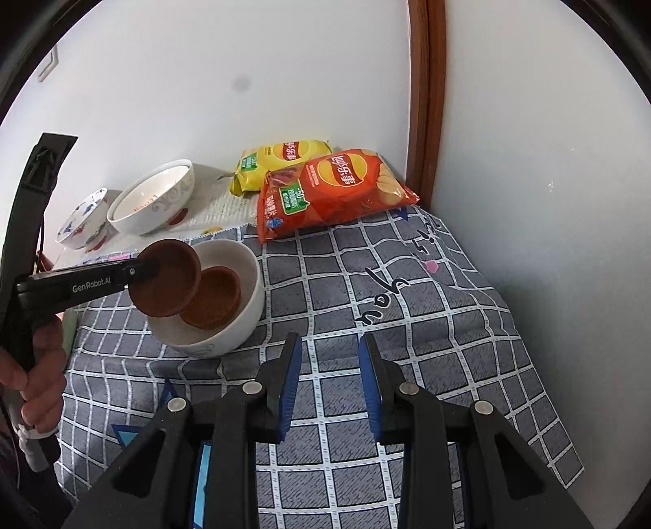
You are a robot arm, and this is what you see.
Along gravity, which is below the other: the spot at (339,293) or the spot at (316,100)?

the spot at (339,293)

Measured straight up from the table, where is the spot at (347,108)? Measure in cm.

around 9.3 centimetres

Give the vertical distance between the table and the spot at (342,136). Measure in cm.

around 3.2 centimetres

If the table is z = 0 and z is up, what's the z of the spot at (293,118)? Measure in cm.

around 8.5 centimetres

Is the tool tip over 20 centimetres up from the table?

no

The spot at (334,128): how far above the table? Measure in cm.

around 5.1 centimetres

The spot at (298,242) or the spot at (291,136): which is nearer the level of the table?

the spot at (298,242)

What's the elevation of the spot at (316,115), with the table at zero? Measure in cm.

around 8.3 centimetres

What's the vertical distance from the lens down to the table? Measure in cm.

around 21.0 centimetres

